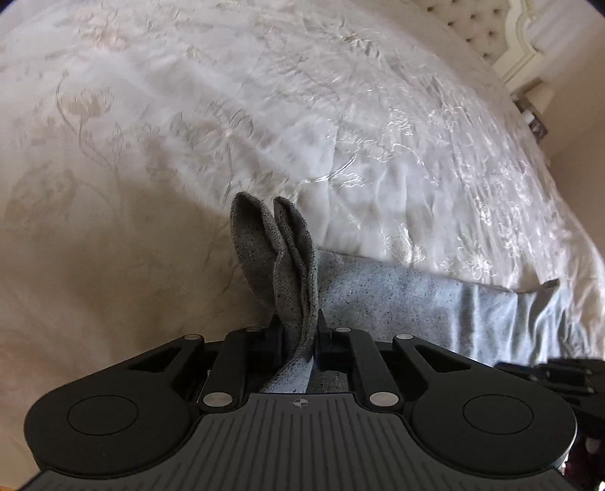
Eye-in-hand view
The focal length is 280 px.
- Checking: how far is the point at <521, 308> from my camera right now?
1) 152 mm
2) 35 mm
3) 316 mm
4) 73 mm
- 3
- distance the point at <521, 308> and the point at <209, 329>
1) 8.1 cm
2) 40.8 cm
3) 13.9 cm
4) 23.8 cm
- 2
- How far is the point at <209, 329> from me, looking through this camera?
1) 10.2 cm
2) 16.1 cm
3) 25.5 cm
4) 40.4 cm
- 2
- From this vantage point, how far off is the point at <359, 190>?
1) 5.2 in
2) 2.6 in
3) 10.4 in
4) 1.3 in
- 3
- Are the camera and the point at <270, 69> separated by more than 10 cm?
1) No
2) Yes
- 2
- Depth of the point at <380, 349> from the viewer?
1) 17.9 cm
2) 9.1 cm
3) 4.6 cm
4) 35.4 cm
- 2
